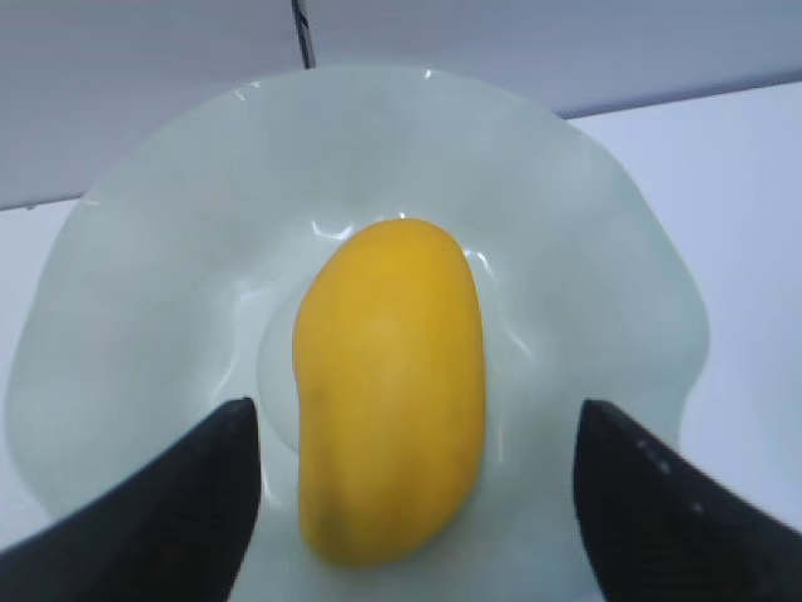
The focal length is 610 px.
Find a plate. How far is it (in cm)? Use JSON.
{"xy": [184, 262], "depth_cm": 23.2}
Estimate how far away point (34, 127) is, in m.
0.250
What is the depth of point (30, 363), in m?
0.198
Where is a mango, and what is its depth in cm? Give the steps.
Location: (389, 348)
Edge pixels: (384, 220), (395, 560)
Apparent span = sqrt((395 - 384)^2 + (560 - 220)^2) = 340 px
True span: about 11.0 cm
Distance = focal length * true span / apparent span = 610 * 11.0 / 340 = 19.7 cm
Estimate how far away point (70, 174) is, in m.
0.278
